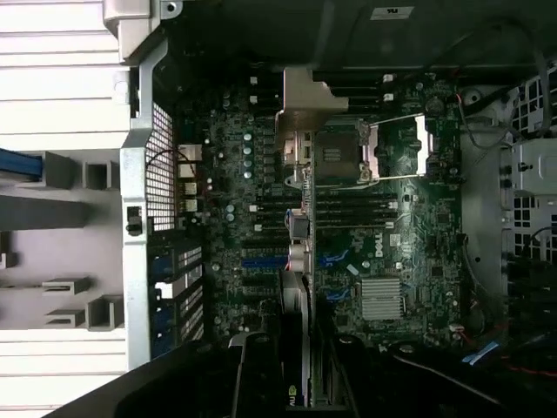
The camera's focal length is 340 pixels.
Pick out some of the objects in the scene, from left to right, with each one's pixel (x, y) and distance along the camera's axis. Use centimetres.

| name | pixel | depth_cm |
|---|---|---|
| blue plastic part | [20, 167] | 33.0 |
| blue plastic part | [162, 320] | 26.2 |
| blue plastic part | [163, 265] | 26.5 |
| blue plastic part | [163, 345] | 26.0 |
| blue plastic part | [278, 261] | 37.5 |
| blue plastic part | [325, 261] | 37.7 |
| blue plastic part | [336, 296] | 37.7 |
| silver heat sink | [381, 298] | 37.2 |
| green motherboard | [387, 207] | 37.0 |

